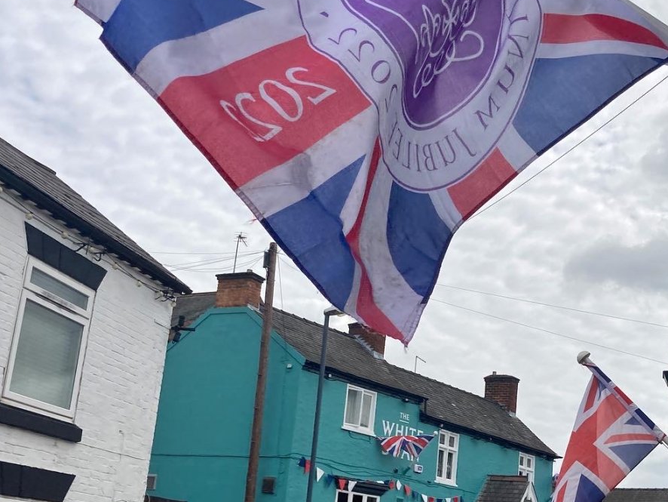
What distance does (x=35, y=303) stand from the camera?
38.0ft

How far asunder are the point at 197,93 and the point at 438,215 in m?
1.25

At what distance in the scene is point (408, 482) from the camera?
27.8 m

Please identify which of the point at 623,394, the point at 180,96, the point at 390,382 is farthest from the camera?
the point at 390,382

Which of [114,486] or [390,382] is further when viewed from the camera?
[390,382]

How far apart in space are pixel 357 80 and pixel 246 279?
75.6ft

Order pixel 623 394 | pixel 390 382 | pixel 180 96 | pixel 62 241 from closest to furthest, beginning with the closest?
pixel 180 96 → pixel 623 394 → pixel 62 241 → pixel 390 382

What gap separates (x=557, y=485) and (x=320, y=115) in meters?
6.75

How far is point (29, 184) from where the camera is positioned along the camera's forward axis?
11115 mm

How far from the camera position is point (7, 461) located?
10.8 metres

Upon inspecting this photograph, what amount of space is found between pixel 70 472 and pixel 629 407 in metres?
7.53

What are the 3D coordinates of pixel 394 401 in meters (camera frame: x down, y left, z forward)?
(4.57, -1.84, 27.66)

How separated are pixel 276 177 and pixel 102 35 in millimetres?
884

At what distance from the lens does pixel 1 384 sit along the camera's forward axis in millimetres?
10856

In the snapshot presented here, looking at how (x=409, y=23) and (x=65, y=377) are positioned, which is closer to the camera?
(x=409, y=23)

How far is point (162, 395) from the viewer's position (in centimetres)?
2704

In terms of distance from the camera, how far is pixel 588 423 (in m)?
8.45

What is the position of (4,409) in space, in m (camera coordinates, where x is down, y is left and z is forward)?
(1.84, 3.82, 10.71)

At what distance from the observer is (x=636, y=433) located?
314 inches

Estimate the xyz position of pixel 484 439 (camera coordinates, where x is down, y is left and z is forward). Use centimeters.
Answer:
(662, -529, 3198)

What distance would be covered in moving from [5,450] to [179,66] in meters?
8.37

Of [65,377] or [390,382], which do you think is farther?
[390,382]

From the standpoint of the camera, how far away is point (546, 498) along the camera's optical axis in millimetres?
35250
